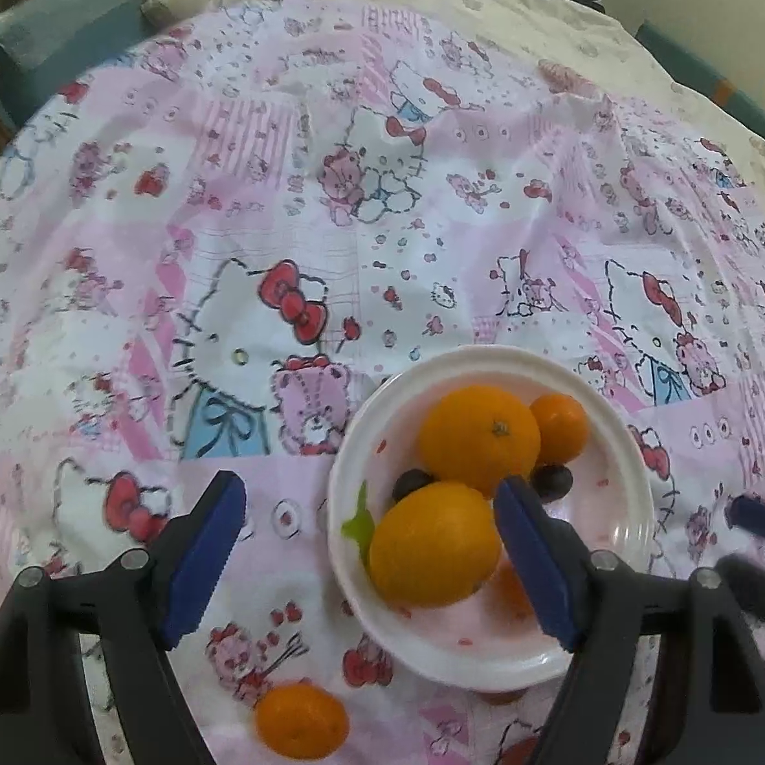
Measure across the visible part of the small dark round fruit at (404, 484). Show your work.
Actual size ≈ 2.1 cm
Edge pixels: (392, 491), (427, 472)
Size in pixels = √((427 − 392)² + (491 − 472)²) = 40 px
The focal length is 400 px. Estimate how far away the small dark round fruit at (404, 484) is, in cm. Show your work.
Depth = focal length × actual size ÷ size in pixels = 400 × 2.1 ÷ 40 = 21.0 cm
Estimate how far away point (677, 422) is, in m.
0.239
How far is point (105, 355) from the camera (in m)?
0.194
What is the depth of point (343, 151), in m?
0.304
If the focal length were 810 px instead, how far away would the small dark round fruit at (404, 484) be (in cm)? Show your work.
Depth = focal length × actual size ÷ size in pixels = 810 × 2.1 ÷ 40 = 42.5 cm
